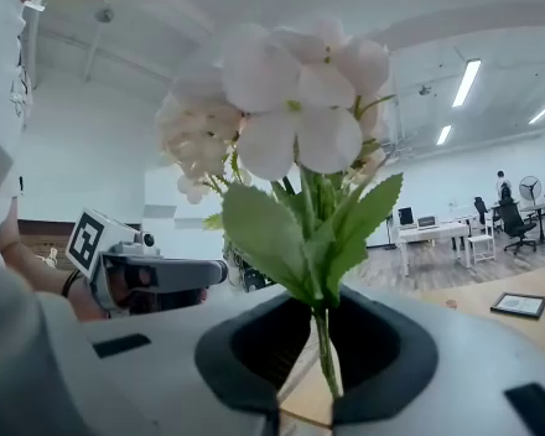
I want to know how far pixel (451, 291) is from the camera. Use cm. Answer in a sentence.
It's 64 cm away.
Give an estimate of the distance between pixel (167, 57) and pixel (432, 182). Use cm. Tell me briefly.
Best guess: 668 cm.
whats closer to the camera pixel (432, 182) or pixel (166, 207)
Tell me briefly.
pixel (166, 207)
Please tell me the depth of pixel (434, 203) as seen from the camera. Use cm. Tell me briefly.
Approximately 422 cm.
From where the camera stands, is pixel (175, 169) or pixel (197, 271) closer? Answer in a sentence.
Pixel (197, 271) is closer to the camera.
